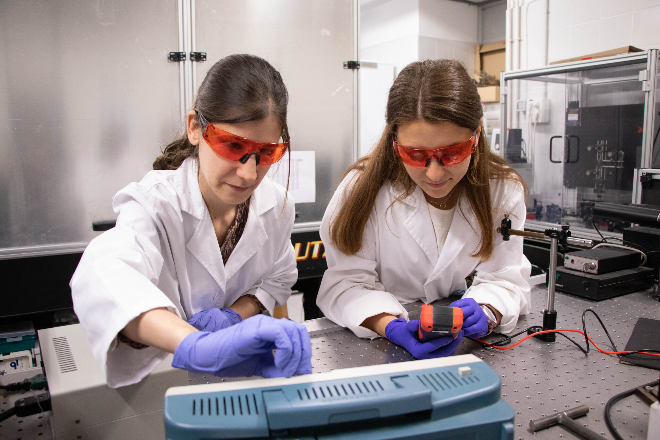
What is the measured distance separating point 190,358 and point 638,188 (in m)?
2.30

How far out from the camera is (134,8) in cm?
183

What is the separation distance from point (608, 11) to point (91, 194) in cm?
362

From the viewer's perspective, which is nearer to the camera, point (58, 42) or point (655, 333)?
point (655, 333)

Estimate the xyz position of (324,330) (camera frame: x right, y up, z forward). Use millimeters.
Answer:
(-13, -280, 1159)

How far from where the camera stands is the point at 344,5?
2.25m

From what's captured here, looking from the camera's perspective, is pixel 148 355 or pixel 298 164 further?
pixel 298 164

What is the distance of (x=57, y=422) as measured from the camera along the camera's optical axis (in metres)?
0.69

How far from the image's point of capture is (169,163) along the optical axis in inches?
46.9

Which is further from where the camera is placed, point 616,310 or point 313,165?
point 313,165

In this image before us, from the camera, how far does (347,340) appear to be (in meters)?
1.11

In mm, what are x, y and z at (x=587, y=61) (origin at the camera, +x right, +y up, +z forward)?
(1351, 831, 2395)

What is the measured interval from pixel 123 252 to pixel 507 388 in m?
0.76

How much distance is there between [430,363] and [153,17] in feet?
5.96

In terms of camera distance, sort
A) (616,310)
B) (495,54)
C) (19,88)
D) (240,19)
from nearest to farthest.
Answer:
(616,310), (19,88), (240,19), (495,54)

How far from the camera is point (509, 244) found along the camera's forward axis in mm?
1271

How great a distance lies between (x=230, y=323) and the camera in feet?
3.58

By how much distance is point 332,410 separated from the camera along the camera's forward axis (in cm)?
52

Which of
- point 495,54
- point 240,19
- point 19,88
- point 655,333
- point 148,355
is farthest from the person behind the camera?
point 495,54

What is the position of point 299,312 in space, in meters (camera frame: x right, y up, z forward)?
(-0.17, -0.52, 2.57)

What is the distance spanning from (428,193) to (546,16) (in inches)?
132

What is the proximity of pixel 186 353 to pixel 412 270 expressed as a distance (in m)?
0.80

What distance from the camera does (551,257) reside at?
1.07 m
